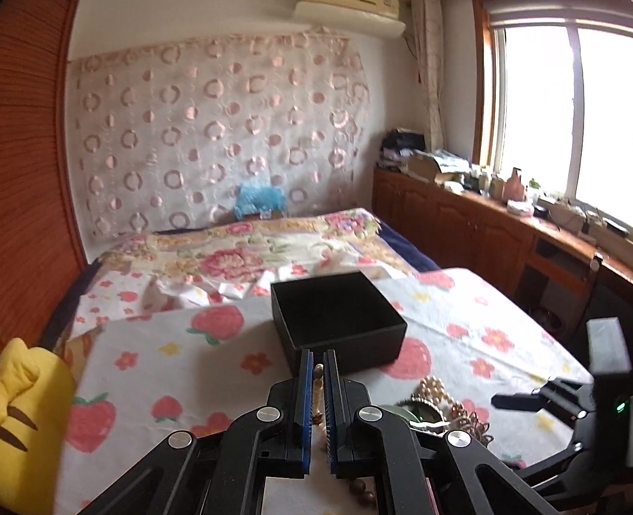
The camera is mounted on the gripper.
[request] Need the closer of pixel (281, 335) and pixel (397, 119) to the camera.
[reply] The closer one is pixel (281, 335).
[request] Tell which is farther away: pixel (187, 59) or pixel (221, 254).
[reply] I'd go with pixel (187, 59).
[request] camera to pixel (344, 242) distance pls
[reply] Its depth is about 1.35 m.
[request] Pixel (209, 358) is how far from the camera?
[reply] I'd estimate 0.31 m.
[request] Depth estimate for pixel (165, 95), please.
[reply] Roughly 1.54 m from the viewpoint.
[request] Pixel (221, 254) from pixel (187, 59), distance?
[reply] I get 1.50 m.
